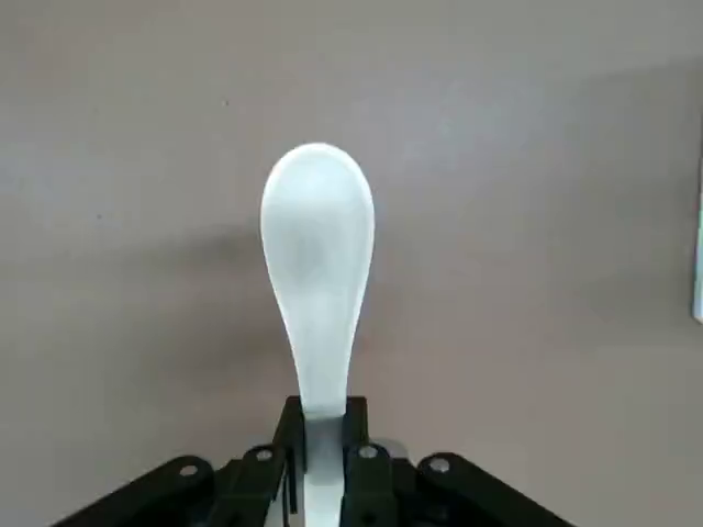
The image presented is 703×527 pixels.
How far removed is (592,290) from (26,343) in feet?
1.772

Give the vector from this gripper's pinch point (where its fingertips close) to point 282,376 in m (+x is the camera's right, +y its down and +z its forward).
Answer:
(-0.059, 0.053, 0.256)

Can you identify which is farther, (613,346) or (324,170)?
(613,346)

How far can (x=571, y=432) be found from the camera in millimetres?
422

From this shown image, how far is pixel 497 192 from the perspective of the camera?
1.243 feet

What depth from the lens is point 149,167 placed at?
375 millimetres

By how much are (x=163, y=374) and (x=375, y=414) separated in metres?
0.210

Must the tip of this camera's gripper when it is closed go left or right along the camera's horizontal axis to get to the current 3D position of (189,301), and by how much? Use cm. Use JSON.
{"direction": "left", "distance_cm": 14.5}

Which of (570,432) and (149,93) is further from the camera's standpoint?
(570,432)

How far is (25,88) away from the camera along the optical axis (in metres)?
0.363

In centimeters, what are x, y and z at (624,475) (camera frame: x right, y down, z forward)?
(27.8, 21.5, 43.1)

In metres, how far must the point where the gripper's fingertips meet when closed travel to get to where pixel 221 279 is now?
0.267

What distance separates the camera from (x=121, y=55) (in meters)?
0.358

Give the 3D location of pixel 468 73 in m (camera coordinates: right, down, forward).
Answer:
(0.098, -0.164, 0.360)

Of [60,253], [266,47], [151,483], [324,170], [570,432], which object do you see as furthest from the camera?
[570,432]

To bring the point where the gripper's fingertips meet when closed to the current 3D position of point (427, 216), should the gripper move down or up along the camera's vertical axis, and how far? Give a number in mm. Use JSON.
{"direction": "up", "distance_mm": 98}

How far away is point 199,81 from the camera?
1.187 feet

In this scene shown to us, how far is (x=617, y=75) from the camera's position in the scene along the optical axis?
36.0 centimetres

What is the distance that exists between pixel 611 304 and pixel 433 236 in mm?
182

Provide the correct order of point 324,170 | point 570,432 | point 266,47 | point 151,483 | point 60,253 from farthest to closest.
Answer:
point 570,432 → point 60,253 → point 266,47 → point 324,170 → point 151,483

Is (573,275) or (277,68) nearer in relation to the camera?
(277,68)

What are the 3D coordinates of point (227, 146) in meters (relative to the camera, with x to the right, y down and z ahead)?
(-0.109, -0.104, 0.372)

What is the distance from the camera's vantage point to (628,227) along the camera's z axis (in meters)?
0.384

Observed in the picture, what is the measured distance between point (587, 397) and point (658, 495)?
5.39 inches

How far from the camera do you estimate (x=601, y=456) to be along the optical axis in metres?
0.427

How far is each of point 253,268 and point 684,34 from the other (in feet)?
1.376

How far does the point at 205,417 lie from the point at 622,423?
16.31 inches
